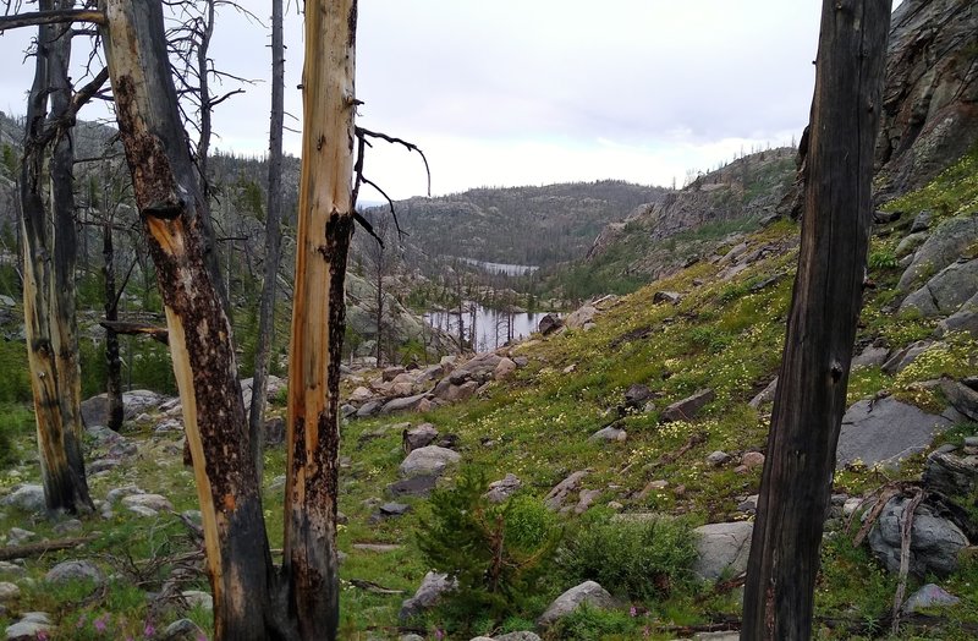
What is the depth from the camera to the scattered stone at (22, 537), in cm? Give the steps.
Edge pixels: (6, 536), (35, 536)
Actual size across the view ≈ 36.6 cm
Size in pixels = 35 − 6 = 29 px
Focal length ≈ 620 px
Distance = focal length × actual size ÷ size in pixels = 620 × 36.6 ÷ 29 = 782.5 cm
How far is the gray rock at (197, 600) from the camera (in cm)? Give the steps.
Edge pixels: (182, 597), (212, 602)
Actual size across the view ≈ 27.8 cm
Size in pixels = √((212 − 182)² + (602 − 597)²) = 30 px
Distance = focal length × actual size ÷ size in pixels = 620 × 27.8 ÷ 30 = 574.5 cm
